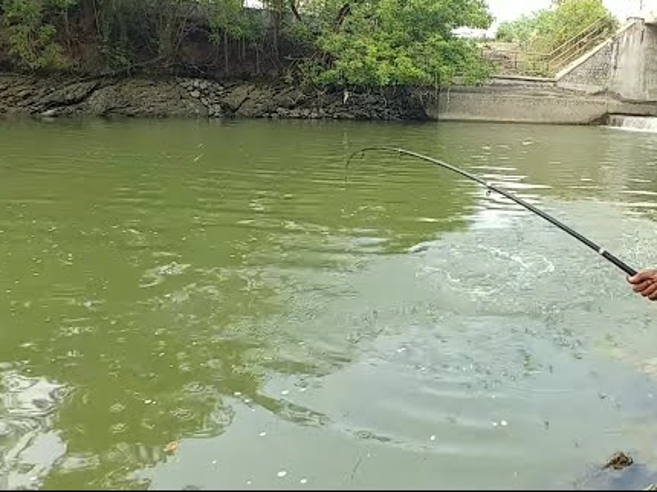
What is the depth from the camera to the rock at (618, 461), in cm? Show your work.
Edges: (604, 463), (634, 463)
Actual size across the view ~ 12.2 cm
Size in the image = 634 - 604 = 30 px
Focal length ~ 750 px
Depth = focal length * actual size / size in the image = 750 * 12.2 / 30 = 305.0 cm
